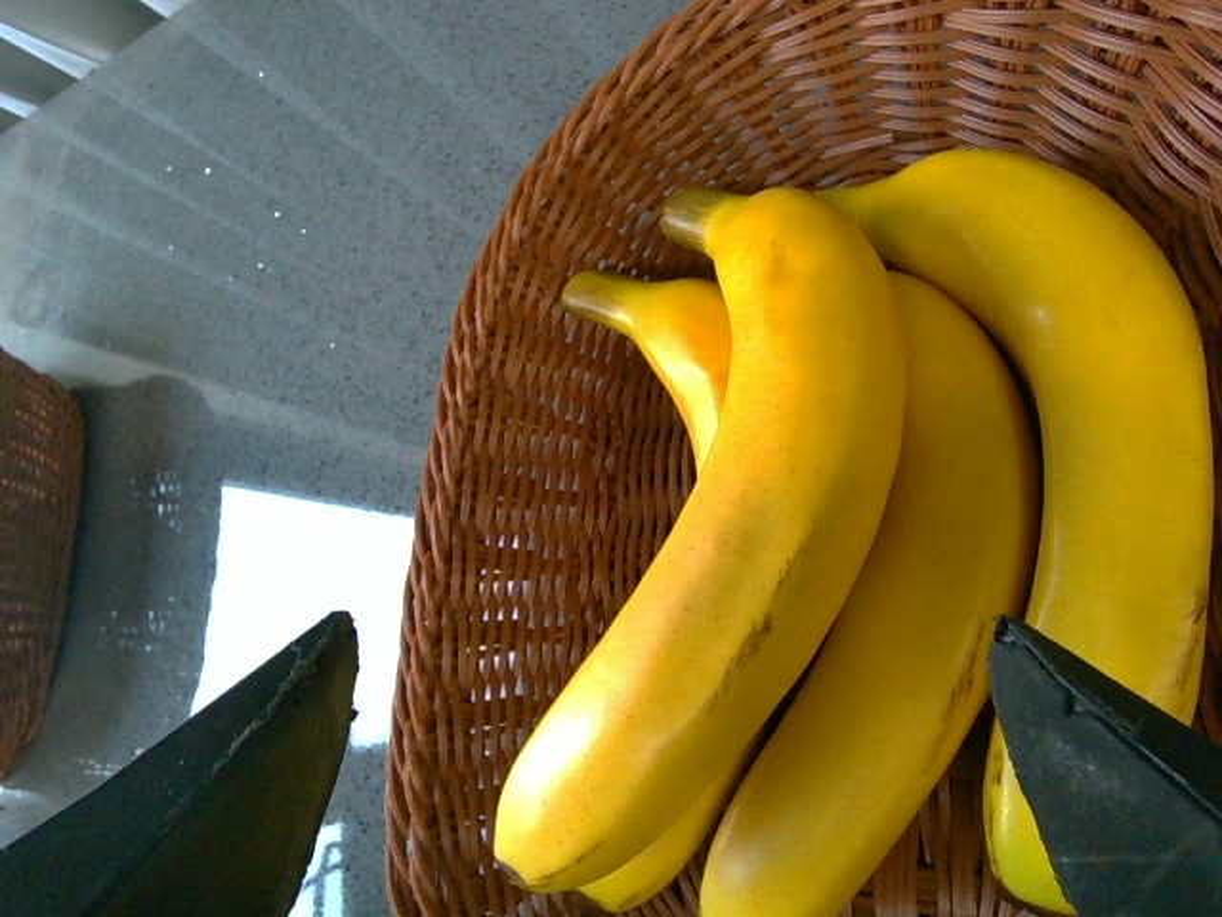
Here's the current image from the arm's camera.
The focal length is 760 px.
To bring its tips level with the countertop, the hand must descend 15 cm.
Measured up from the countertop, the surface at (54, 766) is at 0 cm.
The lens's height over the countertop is 24 cm.
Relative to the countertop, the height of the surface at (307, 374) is 0 cm.
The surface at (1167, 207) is 4 cm above the countertop.
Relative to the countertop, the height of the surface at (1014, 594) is 5 cm.
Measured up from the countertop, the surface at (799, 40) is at 6 cm.
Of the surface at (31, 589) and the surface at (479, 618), the surface at (31, 589) is lower.
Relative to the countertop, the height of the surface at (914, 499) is 6 cm.
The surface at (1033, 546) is 5 cm above the countertop.
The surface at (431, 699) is 6 cm above the countertop.
